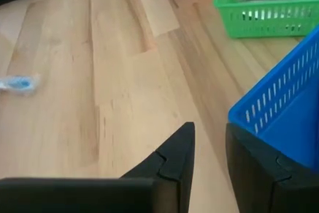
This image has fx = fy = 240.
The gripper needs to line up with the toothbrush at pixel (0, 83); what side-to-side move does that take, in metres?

Left 0.280 m.

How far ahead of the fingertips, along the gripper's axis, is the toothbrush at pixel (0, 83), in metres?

Around 0.216 m.

